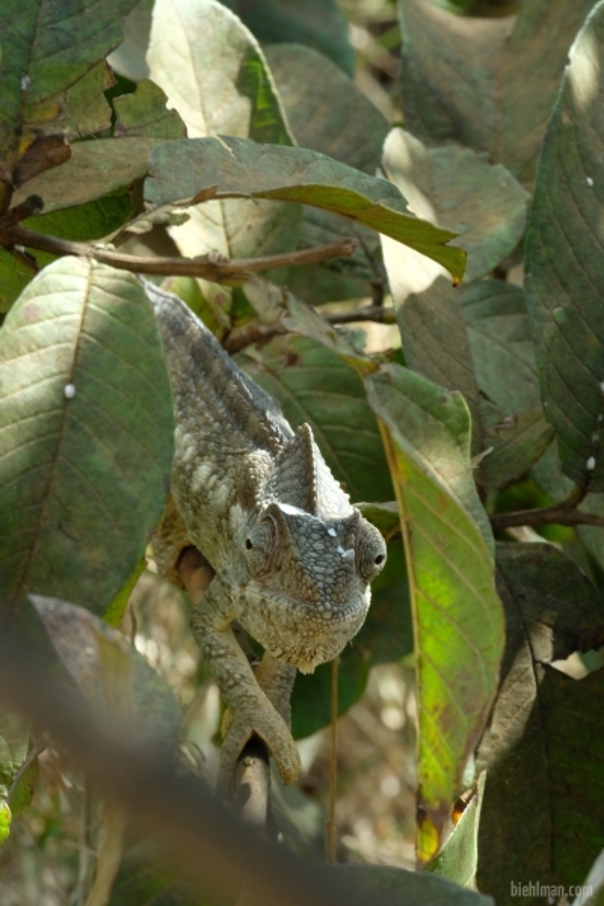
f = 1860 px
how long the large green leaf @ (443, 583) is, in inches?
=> 4.3 inches
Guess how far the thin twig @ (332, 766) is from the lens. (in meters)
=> 0.535 meters
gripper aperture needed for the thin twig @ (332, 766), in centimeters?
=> 0.2 centimeters
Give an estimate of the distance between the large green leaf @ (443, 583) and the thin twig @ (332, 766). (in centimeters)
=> 11.7 centimeters
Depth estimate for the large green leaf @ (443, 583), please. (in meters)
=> 0.437 meters
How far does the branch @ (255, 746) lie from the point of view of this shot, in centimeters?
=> 52.2 centimeters
